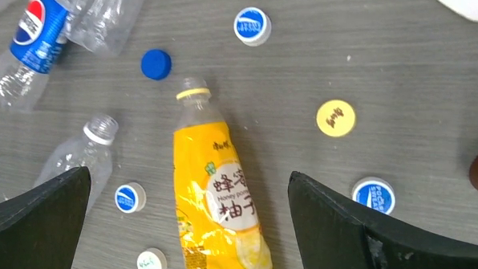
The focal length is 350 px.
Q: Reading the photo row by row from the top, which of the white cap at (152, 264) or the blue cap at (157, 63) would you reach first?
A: the blue cap
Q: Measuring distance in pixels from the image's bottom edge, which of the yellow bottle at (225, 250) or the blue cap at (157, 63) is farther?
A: the blue cap
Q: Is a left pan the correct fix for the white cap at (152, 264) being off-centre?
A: yes
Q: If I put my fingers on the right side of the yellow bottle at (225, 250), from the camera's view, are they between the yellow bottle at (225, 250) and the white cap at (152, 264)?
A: no
